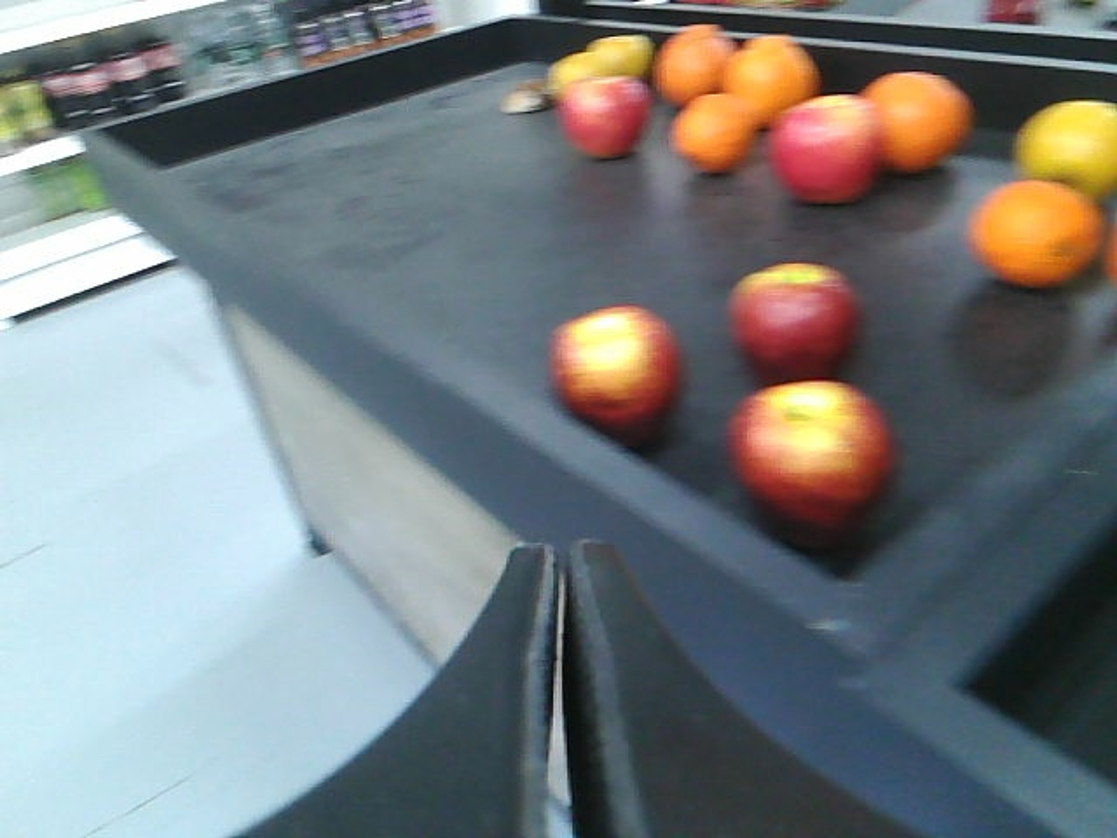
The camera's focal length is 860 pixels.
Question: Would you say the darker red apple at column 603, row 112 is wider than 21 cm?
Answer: No

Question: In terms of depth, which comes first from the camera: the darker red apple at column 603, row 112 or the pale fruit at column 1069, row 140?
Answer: The pale fruit

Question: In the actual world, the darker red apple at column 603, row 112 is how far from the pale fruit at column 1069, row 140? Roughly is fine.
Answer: 46 cm

